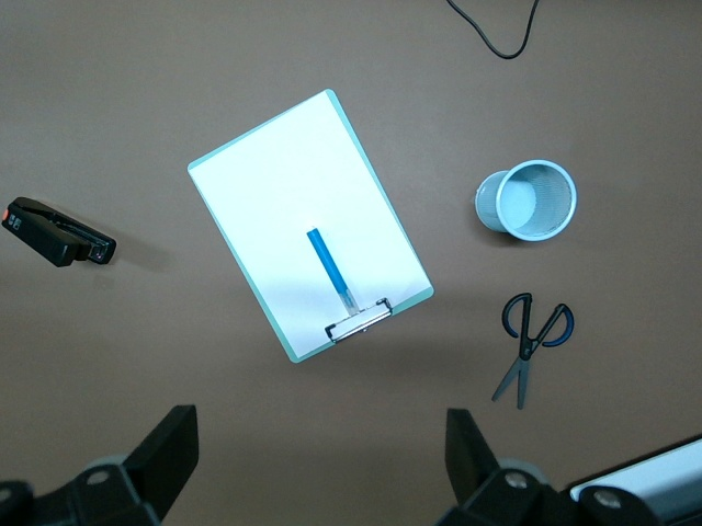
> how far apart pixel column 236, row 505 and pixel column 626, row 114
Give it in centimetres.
76.8
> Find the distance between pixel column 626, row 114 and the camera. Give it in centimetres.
55.0
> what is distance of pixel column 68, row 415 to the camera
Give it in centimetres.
61.3
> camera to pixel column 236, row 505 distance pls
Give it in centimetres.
61.9
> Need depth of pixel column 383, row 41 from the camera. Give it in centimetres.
54.9
